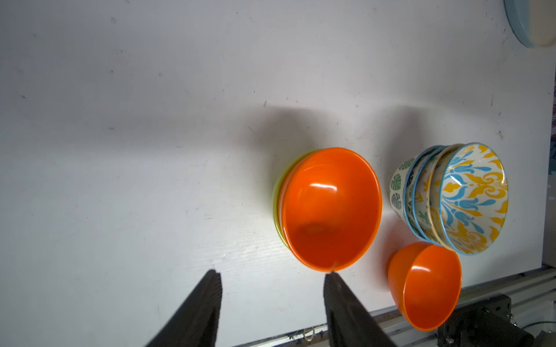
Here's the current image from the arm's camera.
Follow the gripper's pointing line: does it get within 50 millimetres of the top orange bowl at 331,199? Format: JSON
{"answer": false}

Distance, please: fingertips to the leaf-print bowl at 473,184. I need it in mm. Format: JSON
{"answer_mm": 309}

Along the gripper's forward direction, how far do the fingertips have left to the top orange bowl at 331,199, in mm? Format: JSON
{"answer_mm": 132}

